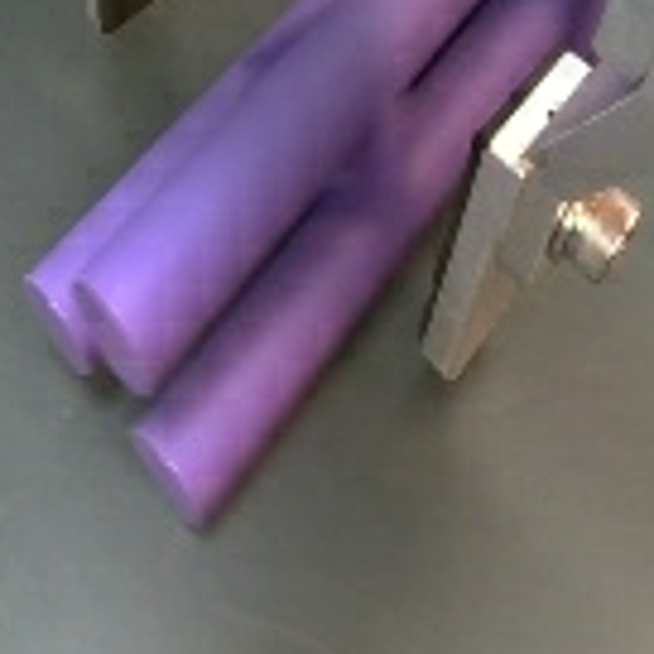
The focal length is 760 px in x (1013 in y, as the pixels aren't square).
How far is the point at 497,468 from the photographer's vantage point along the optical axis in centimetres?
13.6

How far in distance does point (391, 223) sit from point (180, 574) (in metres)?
0.058

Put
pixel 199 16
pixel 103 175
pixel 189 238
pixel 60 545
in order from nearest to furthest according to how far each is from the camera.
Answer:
pixel 189 238
pixel 60 545
pixel 103 175
pixel 199 16

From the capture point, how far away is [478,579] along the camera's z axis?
12.7cm

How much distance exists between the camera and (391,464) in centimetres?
13.4

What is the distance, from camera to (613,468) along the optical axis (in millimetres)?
138

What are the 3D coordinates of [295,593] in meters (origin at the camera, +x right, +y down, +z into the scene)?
(-0.005, 0.032, 0.123)

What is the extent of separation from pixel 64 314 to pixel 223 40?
0.257 ft

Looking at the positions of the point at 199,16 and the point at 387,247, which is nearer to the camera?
the point at 387,247

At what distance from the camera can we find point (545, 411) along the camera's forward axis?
0.141 m

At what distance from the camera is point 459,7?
12.9 centimetres

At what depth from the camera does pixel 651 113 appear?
0.098m

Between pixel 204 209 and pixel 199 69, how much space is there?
78 millimetres

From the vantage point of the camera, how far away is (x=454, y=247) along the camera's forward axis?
0.407 ft

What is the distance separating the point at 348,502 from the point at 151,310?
0.163 feet

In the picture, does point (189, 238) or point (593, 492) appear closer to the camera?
point (189, 238)

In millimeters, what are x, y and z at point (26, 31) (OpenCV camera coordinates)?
(-72, -53, 170)

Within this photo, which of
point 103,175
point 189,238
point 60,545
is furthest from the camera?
point 103,175

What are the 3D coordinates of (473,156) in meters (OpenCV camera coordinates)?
(0.022, -0.019, 0.116)

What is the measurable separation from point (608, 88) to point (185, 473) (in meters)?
0.072

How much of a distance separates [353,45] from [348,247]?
0.028 meters

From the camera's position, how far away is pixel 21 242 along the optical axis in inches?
5.72

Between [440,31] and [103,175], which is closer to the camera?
[440,31]
